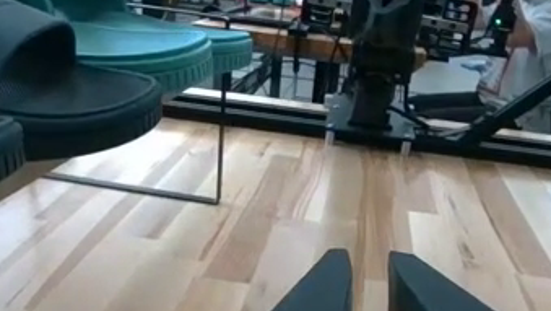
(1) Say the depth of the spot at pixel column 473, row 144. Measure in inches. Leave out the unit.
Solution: 29.3
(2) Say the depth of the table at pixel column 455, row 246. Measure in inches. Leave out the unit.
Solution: 19.4
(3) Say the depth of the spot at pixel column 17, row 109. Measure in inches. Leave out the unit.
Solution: 8.7
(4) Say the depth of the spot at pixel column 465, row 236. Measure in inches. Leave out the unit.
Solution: 20.2
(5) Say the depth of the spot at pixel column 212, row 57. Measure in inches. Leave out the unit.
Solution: 13.8
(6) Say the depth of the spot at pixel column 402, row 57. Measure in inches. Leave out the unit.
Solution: 28.3
